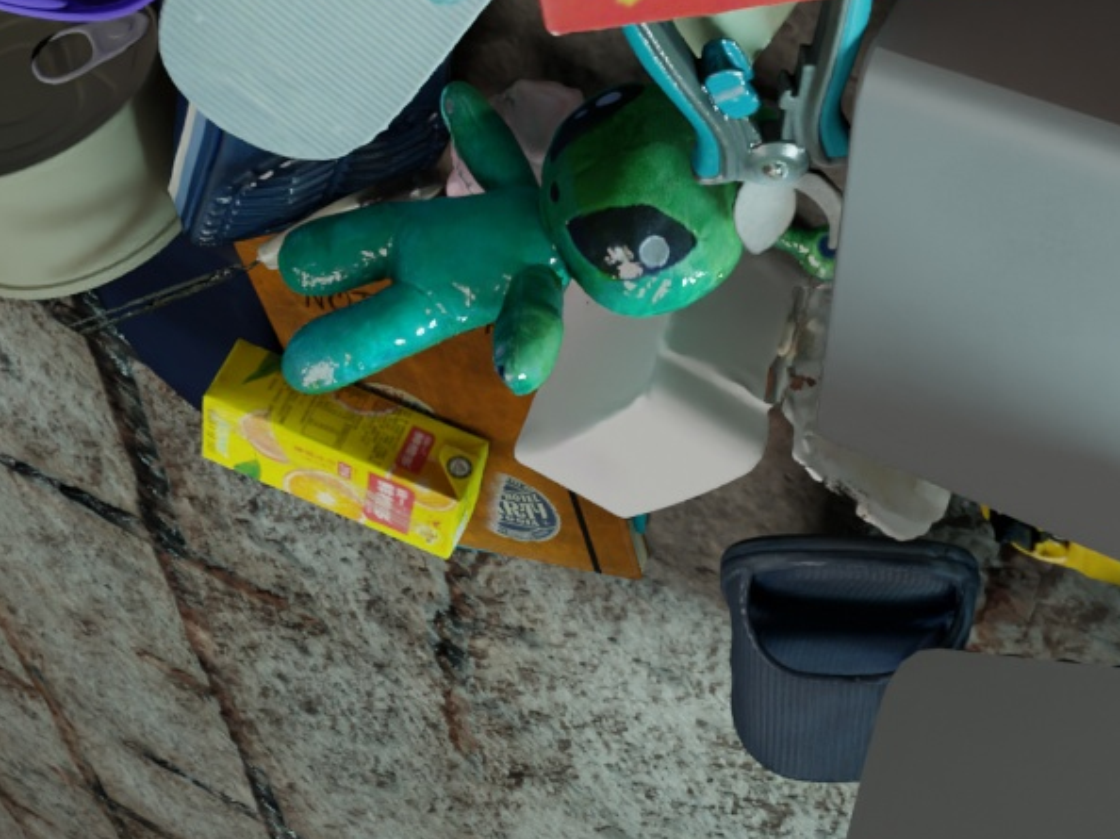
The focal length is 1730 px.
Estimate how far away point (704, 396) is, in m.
0.584
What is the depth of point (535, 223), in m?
0.551
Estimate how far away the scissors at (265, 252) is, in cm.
68.7
